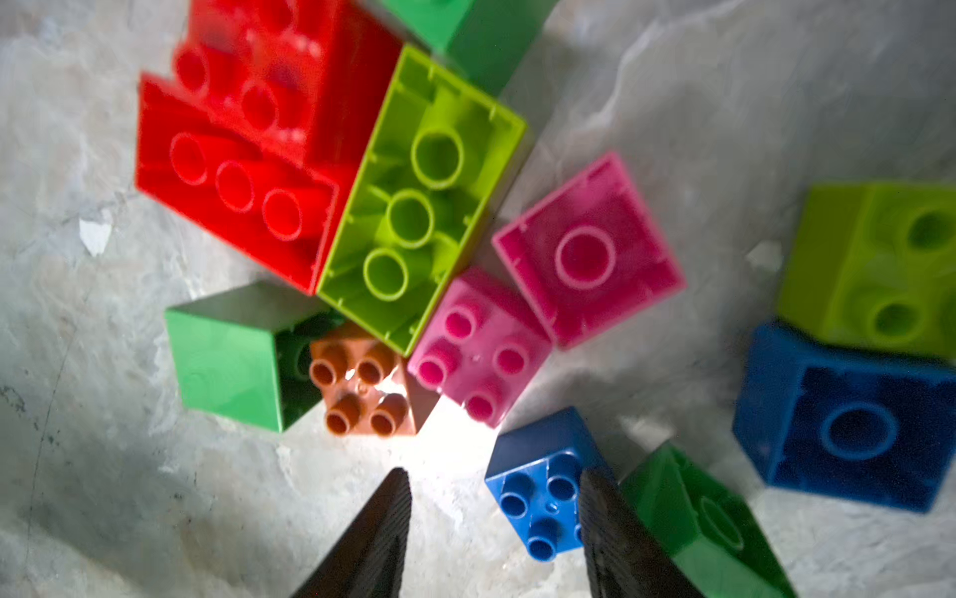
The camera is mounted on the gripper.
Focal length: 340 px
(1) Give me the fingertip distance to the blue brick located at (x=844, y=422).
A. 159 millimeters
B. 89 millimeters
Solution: B
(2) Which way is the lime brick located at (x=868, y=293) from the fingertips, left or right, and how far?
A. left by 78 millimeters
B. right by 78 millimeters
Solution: B
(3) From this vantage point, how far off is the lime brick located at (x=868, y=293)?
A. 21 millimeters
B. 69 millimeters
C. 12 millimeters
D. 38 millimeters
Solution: B
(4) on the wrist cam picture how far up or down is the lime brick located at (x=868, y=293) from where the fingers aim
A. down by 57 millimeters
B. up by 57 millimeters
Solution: B
